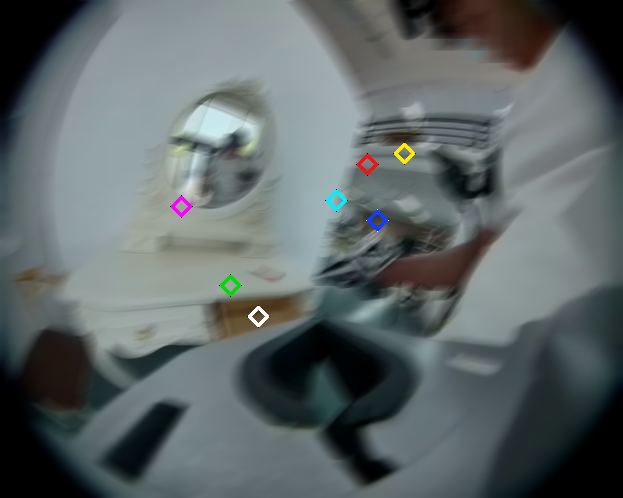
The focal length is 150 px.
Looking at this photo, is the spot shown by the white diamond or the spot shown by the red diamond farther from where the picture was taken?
the spot shown by the red diamond

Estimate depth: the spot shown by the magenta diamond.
52.0 cm

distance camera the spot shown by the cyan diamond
115.3 cm

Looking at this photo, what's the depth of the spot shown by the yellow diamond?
235.8 cm

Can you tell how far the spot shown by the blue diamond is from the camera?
558.9 cm

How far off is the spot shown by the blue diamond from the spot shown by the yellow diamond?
340.4 cm

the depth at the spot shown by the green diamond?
45.1 cm

